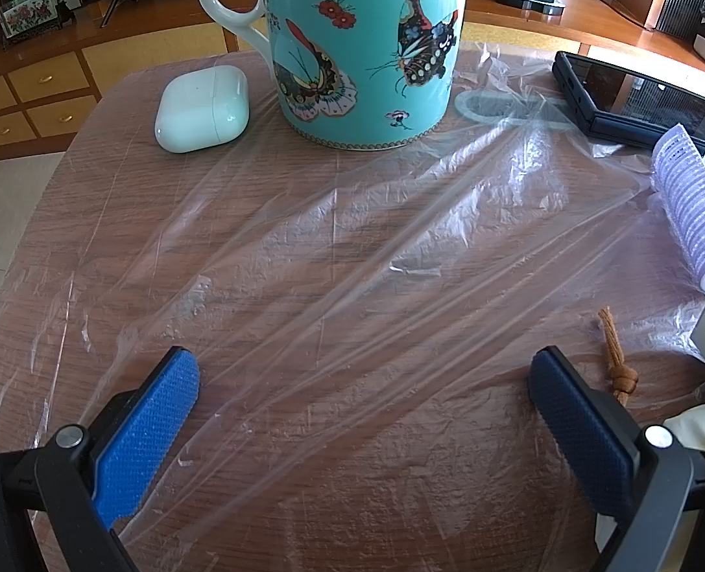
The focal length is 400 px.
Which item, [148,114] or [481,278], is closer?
[481,278]

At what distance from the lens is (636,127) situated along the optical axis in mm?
150

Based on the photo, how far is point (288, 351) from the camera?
116 mm

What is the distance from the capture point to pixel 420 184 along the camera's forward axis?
14.6 cm

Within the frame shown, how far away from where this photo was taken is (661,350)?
10.9 centimetres

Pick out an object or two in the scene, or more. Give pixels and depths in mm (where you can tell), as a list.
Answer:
- dark phone (657,107): 161 mm
- earbud case (201,107): 153 mm
- butterfly mug (366,37): 112 mm
- clear plastic sheet (366,237)

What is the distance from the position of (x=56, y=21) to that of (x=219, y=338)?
166.7 centimetres

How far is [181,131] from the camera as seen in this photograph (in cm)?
15.1

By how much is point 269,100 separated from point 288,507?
170 mm

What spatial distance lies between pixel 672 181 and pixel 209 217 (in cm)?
19.0

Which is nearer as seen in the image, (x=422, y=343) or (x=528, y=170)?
(x=422, y=343)

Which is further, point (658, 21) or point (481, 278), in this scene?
point (658, 21)

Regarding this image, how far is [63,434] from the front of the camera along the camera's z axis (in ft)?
0.218

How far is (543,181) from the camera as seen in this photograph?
14.6 cm

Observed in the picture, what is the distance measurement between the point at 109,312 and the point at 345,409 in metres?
0.087

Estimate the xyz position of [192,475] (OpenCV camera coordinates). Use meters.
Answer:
(-0.044, 0.054, 0.097)

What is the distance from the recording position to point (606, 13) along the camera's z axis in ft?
3.053

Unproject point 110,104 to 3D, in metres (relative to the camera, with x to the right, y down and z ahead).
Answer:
(-0.144, -0.102, 0.187)
